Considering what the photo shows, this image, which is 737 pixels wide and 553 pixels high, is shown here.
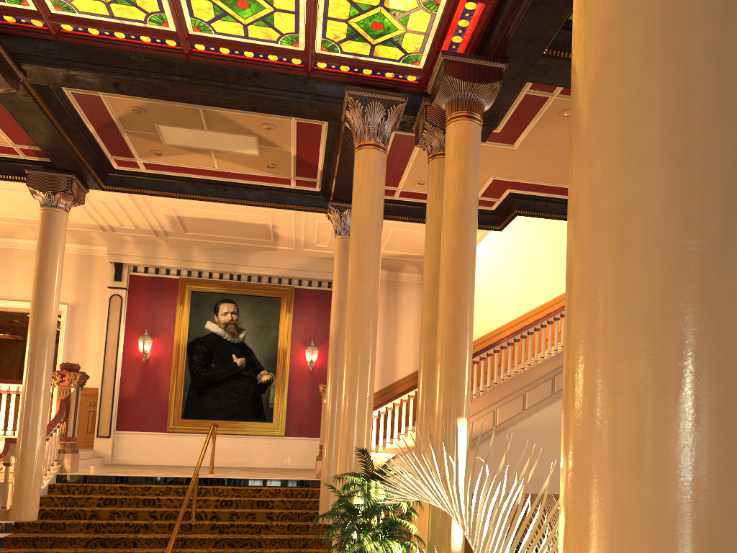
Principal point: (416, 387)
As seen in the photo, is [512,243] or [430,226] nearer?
[430,226]

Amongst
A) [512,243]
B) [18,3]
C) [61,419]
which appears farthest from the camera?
[512,243]

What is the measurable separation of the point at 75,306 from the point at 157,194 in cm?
545

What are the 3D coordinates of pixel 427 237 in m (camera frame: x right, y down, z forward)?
(0.09, -1.65, 6.87)

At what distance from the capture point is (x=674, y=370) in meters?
0.97

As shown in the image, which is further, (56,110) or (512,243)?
(512,243)

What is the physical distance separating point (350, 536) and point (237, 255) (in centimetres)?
1013

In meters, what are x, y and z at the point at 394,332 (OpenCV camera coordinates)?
(-0.58, -1.35, 15.16)

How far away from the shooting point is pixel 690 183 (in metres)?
0.99

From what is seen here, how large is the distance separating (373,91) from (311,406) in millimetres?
8779

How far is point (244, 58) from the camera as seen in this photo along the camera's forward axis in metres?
6.62

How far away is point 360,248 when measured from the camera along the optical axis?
6619mm

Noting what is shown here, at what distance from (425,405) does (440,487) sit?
5.17m

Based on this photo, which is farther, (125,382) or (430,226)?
(125,382)

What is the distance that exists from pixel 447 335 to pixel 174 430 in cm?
973

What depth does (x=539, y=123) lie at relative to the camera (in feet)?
25.5

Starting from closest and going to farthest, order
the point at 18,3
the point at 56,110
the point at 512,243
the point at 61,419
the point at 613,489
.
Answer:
the point at 613,489, the point at 18,3, the point at 56,110, the point at 61,419, the point at 512,243

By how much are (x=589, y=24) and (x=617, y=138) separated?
0.83 ft

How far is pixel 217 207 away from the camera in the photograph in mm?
11301

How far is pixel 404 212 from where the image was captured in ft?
34.4

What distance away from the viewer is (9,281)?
13576 mm

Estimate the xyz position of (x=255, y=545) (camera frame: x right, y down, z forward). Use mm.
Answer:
(-2278, 2233, 8883)

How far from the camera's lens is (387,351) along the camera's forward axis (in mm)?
15082
